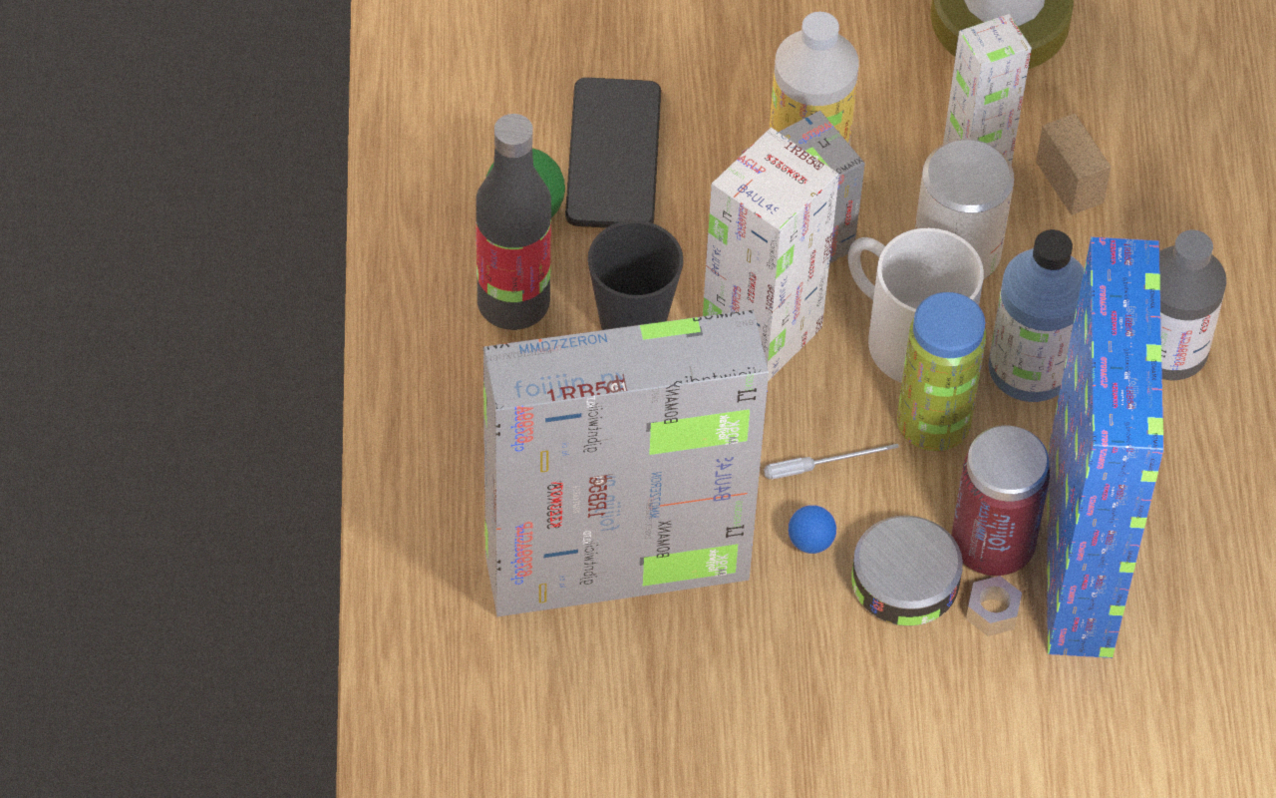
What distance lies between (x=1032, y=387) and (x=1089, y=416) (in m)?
0.32

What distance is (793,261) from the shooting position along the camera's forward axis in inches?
126.10

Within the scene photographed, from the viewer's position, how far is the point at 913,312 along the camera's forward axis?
10.618ft

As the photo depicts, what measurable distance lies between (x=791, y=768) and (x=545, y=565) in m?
0.24

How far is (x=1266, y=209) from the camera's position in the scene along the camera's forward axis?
11.242ft

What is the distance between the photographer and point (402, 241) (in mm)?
3386

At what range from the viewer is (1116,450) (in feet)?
9.63

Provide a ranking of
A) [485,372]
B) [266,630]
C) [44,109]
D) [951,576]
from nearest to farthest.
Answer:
[485,372]
[951,576]
[266,630]
[44,109]

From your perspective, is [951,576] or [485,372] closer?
[485,372]

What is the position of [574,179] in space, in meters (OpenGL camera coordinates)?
(-0.053, 0.184, -3.416)

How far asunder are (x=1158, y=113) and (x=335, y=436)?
107.9 centimetres

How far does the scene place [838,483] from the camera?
326.6cm

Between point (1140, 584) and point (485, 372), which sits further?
point (1140, 584)

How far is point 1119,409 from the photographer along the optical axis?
2.95 meters

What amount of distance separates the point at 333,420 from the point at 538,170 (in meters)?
0.92

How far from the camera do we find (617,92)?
346.7 cm

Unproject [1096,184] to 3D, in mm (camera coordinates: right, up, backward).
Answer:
(380, 178, -3394)
